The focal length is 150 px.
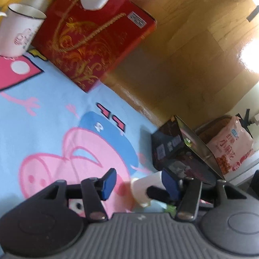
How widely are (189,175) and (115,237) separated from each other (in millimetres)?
292

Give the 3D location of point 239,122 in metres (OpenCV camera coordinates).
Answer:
(0.383, -0.032, 0.420)

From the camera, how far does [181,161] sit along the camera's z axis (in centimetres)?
27.4

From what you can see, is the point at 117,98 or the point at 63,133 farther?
the point at 117,98

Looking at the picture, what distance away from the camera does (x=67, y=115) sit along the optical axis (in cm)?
20.9

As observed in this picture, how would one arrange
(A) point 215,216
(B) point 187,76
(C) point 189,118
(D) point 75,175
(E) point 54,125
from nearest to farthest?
(A) point 215,216, (D) point 75,175, (E) point 54,125, (B) point 187,76, (C) point 189,118

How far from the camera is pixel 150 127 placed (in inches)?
15.90

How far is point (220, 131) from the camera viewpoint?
17.85 inches

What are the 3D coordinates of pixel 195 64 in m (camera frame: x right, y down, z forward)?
(0.173, -0.179, 0.346)

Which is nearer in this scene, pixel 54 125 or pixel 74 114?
pixel 54 125

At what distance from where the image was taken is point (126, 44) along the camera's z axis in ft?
0.762

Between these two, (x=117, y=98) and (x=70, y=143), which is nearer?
(x=70, y=143)

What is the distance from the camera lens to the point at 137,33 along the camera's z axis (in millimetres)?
219

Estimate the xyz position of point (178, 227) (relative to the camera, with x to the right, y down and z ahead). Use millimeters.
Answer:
(19, 41, 49)

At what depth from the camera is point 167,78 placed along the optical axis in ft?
1.264

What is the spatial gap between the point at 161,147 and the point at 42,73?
0.276 meters

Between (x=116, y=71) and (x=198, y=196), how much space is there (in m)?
0.377

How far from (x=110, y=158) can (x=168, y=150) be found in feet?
0.398

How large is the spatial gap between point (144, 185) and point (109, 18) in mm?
273

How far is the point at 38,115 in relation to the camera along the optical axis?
169mm

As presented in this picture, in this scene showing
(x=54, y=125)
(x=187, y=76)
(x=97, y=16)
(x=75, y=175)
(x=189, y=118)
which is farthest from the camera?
(x=189, y=118)

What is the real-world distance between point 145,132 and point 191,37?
0.278 metres

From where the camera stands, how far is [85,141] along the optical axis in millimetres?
204
